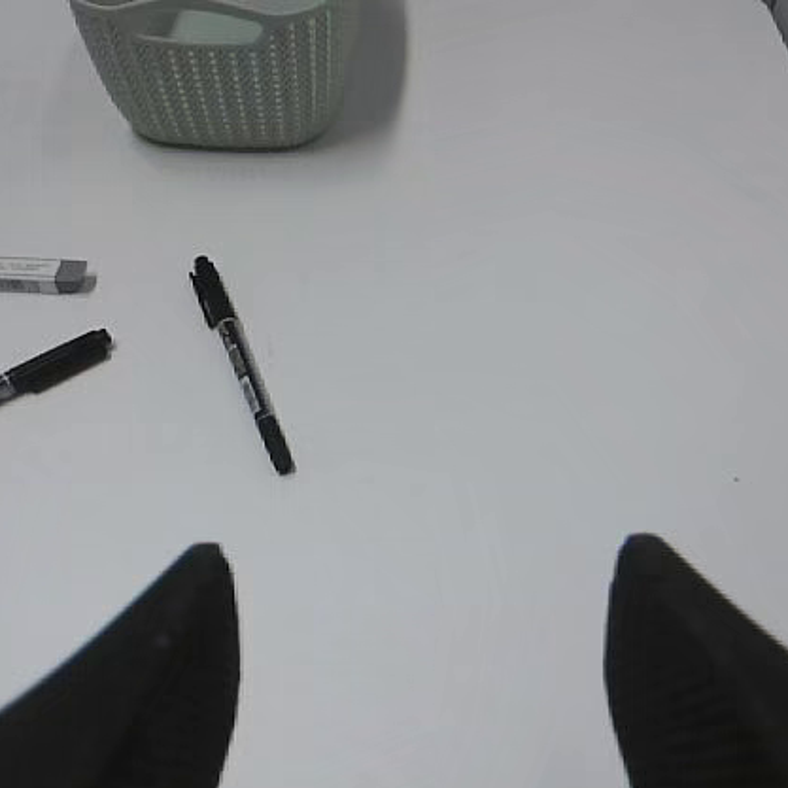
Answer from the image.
Input: Please report the left/right offset of the basket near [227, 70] from the gripper.
Output: left 9.6 centimeters
Input: The basket relative to the end effector axis, up/down, as seen from the wrist camera?
Output: up 3.8 centimeters
Input: After a 30 centimeters push forward along its pointing axis, is the end effector still shy of the basket? Write 1 for yes and 0 for no.
Output: 1
